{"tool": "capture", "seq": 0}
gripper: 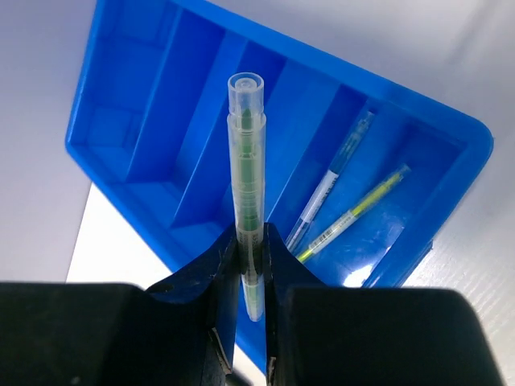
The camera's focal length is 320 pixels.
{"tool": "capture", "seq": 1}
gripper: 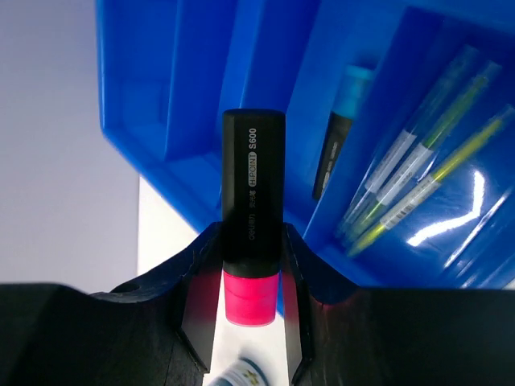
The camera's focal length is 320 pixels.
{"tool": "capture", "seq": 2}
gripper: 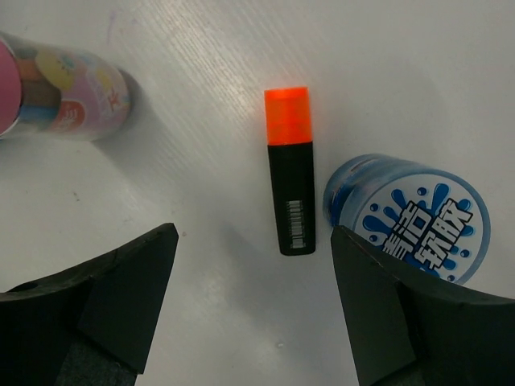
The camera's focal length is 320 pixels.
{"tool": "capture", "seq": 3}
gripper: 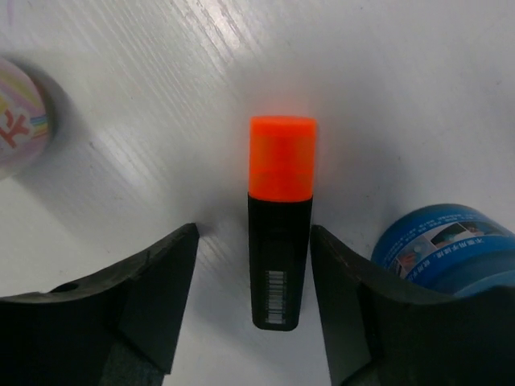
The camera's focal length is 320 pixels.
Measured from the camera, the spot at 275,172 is 12.4 centimetres away.
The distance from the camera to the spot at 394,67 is 12.3 centimetres.
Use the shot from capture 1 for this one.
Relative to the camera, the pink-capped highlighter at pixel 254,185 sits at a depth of 12.6 centimetres.
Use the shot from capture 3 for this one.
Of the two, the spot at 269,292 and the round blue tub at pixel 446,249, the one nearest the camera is the round blue tub at pixel 446,249.
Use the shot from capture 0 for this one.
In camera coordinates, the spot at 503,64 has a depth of 19.8 centimetres.
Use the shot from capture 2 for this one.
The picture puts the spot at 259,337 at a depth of 23.2 centimetres.
